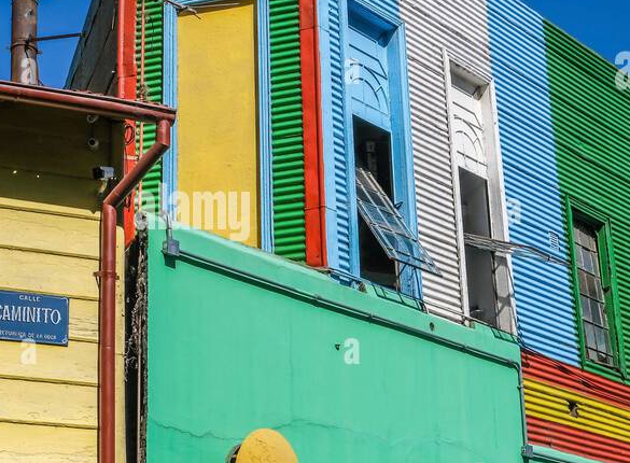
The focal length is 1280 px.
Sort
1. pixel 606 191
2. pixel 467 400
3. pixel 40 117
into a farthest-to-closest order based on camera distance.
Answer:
pixel 606 191
pixel 467 400
pixel 40 117

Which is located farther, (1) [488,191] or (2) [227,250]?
(1) [488,191]

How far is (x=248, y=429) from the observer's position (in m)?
10.2

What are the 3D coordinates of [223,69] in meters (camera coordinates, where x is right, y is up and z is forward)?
(-0.94, 1.67, 13.20)

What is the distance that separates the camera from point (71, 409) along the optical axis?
30.2 ft

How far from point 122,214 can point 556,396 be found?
6.15 metres

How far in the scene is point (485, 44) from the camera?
15.6m

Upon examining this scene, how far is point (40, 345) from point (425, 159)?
5.82 meters

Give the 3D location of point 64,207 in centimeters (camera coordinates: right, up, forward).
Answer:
(-193, 19, 975)

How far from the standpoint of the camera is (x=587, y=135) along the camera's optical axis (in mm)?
16981

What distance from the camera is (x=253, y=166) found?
12.7 m

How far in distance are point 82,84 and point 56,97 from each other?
6.67 metres

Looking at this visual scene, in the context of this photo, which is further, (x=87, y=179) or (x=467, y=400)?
(x=467, y=400)

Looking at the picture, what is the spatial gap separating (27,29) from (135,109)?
3.77 meters

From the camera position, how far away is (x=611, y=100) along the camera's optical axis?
17.8m

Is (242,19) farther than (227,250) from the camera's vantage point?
Yes

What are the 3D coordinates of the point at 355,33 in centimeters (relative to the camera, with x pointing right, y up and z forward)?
(43, 209, 1373)

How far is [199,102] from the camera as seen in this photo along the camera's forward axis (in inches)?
516

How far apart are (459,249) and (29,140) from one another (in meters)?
5.60

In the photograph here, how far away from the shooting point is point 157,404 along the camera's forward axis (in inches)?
377

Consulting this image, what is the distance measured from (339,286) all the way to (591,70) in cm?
732

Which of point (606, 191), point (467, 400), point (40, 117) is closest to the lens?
point (40, 117)

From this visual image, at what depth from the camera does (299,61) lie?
12879mm
